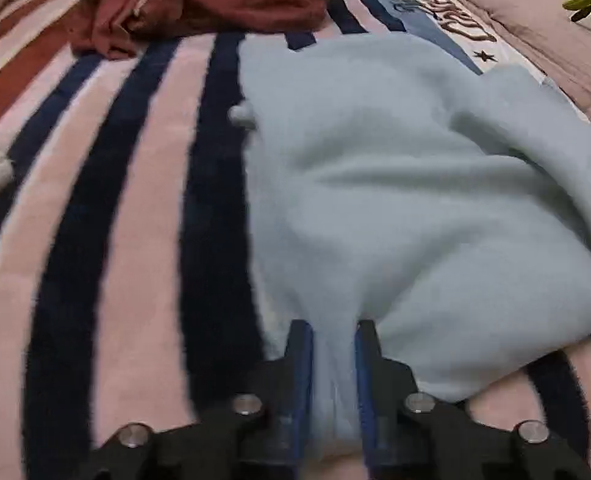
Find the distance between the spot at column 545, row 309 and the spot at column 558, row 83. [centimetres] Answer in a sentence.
I get 41.4 cm.
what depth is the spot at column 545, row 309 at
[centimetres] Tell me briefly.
Around 12.8 cm.
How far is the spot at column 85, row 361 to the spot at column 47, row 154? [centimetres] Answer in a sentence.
It comes to 14.9 cm.
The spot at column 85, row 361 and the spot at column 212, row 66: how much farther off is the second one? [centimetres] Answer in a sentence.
The spot at column 212, row 66 is farther by 16.4 cm.
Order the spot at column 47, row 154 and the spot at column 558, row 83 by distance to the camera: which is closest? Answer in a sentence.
It looks like the spot at column 47, row 154 is nearer.
